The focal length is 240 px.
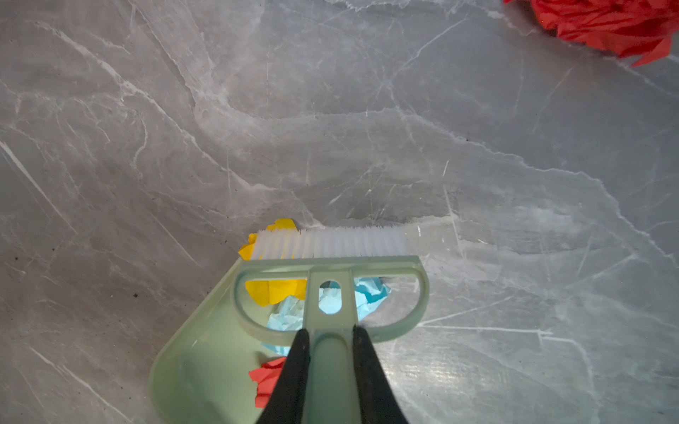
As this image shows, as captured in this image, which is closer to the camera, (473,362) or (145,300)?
(473,362)

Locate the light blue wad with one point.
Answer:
[367,290]

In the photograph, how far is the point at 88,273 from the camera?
0.219m

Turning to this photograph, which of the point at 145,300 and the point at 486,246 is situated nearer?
the point at 486,246

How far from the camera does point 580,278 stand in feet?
0.534

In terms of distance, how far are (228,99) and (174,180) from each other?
8.0cm

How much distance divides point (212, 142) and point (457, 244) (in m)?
0.210

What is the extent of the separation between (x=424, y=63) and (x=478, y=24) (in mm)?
45

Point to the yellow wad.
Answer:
(271, 290)

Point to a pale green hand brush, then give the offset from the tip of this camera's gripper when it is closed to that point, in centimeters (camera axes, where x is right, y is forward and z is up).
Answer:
(331, 268), offset (0.1, 1.6, 2.3)

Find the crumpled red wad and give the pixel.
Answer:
[617, 25]

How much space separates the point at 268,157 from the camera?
0.645 ft

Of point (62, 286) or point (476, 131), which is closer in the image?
point (476, 131)

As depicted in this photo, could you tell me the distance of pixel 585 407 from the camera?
0.528 feet

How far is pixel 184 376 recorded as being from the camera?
0.203 m

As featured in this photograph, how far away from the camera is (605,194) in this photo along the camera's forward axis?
16.2cm

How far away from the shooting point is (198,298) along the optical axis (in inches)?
8.01

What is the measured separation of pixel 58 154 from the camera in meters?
0.227

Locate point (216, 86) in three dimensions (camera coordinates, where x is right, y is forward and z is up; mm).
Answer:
(-98, 205, 96)

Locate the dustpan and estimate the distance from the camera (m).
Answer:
[195,359], 0.203 m

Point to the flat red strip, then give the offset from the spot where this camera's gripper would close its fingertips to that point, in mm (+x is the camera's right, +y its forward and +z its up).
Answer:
(266,378), offset (-48, 88, -74)

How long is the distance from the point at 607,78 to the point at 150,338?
399 mm

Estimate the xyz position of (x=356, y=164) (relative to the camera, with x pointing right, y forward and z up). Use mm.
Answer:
(19, 186, 29)
